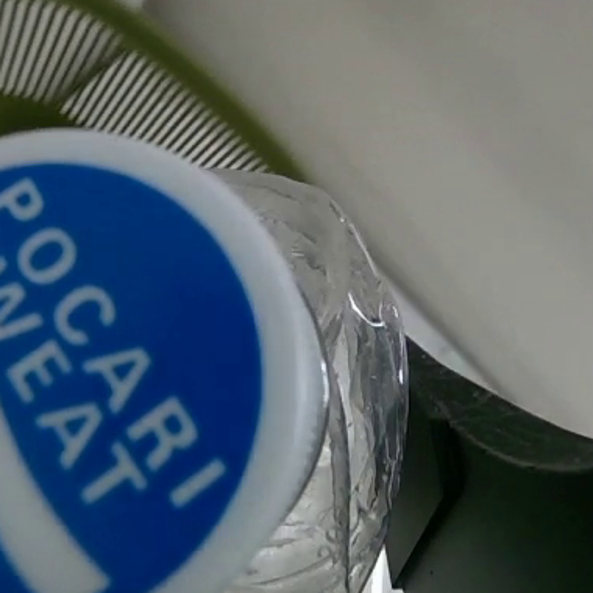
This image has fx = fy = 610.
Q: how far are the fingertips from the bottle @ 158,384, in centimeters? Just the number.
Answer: 8.8
